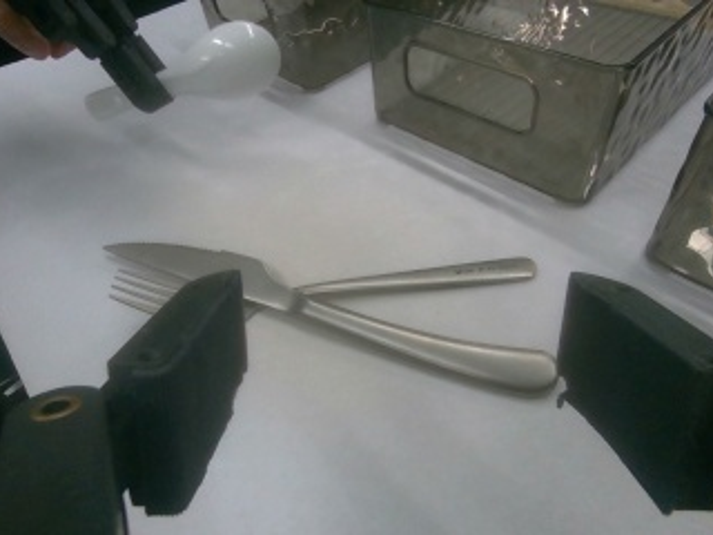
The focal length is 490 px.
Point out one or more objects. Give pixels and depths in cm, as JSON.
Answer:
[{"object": "knife", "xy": [411, 339], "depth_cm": 20.5}, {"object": "spoon", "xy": [221, 59], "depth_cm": 28.4}]

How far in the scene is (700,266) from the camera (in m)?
0.203

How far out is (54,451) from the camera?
0.181 ft

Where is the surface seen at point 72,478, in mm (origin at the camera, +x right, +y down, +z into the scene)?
(-30, 22, 51)

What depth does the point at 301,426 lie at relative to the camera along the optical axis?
0.615ft

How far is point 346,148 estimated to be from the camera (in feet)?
1.018

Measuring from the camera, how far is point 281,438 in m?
0.186

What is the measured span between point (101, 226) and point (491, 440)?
0.242 meters

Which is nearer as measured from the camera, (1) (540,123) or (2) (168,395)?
(2) (168,395)

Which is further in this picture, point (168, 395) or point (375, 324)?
point (375, 324)

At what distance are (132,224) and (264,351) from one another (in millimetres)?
128

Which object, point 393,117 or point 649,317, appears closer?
point 649,317

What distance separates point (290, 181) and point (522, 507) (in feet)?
0.687

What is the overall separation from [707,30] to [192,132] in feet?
1.030

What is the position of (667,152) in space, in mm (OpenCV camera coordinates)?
(178, -66, 274)

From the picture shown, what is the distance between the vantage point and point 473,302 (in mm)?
219

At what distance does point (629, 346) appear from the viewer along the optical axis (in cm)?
7.9

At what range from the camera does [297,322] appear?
0.221 meters
